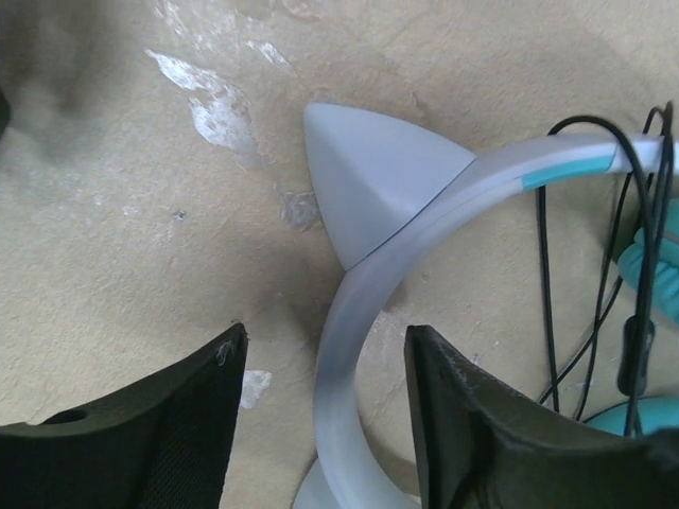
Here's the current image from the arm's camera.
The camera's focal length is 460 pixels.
Would you say the surface at (387, 397) is behind the surface at (153, 188), depth-wise, from the camera's view?
yep
Does the gap between the lens and the surface at (338, 157) exceed 5.7 cm?
yep
Can you tell me whether the surface at (399, 461) or the surface at (456, 262) is closer to the camera?
That would be the surface at (456, 262).
Please tell me the depth of the surface at (557, 339) as seen from the camera.
Looks like 17.6 cm.
Could you estimate how far the surface at (259, 450) is from the camera?
Estimated at 17.7 cm.
Report the point-to-point distance between the surface at (153, 188) and the surface at (387, 397).
About 11.2 cm, straight-line.
